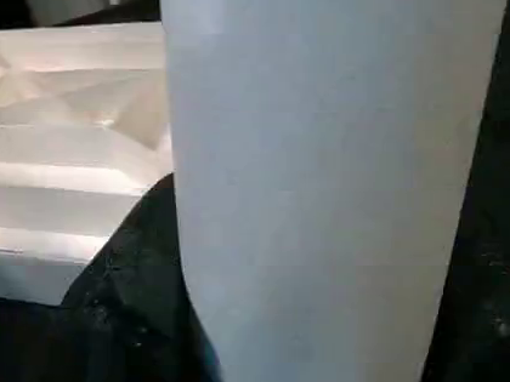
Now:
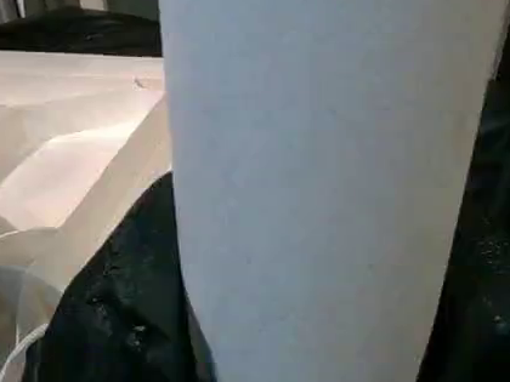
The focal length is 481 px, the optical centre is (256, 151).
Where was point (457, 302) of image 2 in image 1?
on the gripper
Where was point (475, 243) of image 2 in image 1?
on the gripper
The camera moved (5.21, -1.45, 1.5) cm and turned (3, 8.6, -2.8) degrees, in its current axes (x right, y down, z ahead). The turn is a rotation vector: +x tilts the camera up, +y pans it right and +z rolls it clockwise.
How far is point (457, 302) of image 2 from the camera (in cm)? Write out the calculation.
Match in image 1: it moves with the camera, so can't triangulate
Estimated depth ≈ 6.7 cm
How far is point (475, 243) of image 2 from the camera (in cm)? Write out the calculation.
Match in image 1: it moves with the camera, so can't triangulate
Estimated depth ≈ 7.3 cm
